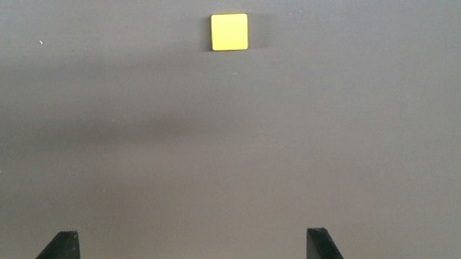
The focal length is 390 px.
the small bright yellow cube vertical alignment error from the tool axis, hand camera - 4.3 in up
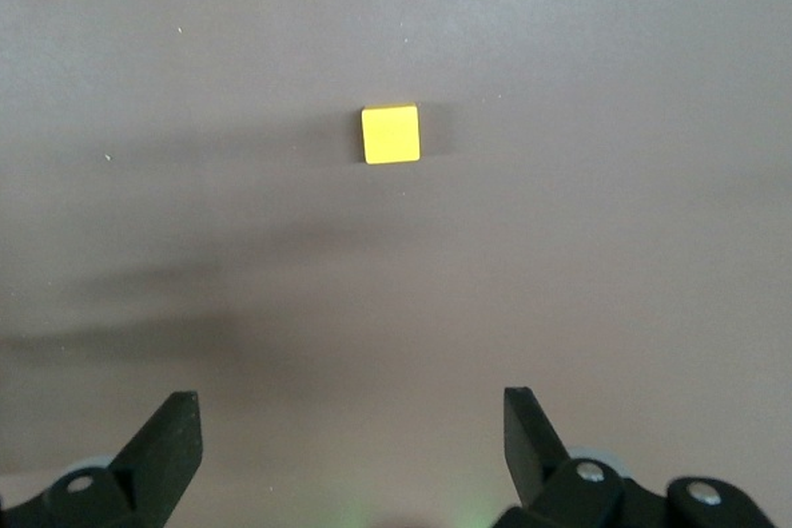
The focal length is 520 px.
the small bright yellow cube vertical alignment error from the tool axis, hand camera - 3.9 in up
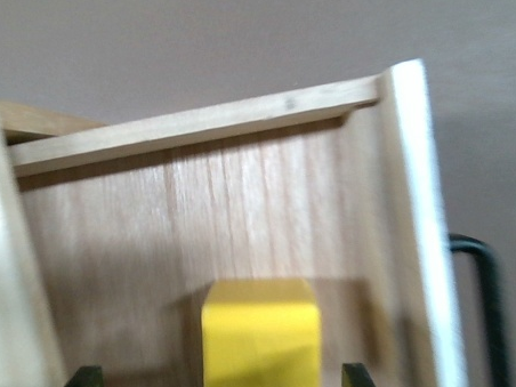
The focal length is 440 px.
the small bright yellow cube vertical alignment error from the tool axis, hand camera - 0.7 in up
